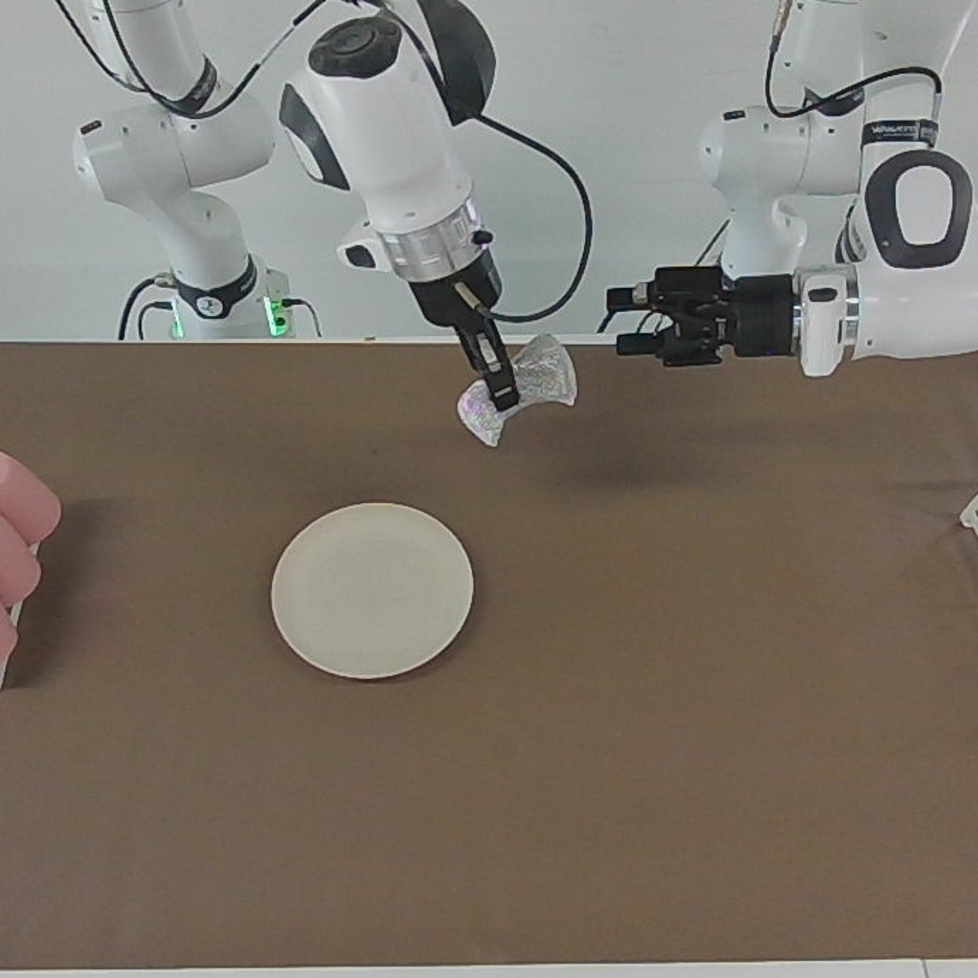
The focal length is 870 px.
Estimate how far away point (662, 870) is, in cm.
83.7
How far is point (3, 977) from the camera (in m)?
0.77
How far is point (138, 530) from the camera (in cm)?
104.8
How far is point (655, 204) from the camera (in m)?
1.81
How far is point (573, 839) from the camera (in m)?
0.85
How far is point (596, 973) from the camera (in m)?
0.78
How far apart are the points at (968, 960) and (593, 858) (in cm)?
34.8
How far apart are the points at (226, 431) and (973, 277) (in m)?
0.86
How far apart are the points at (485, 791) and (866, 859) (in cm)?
37.4
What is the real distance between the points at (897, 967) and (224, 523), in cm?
84.3
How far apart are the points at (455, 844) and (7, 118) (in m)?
1.54
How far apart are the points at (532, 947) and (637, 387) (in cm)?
72.5
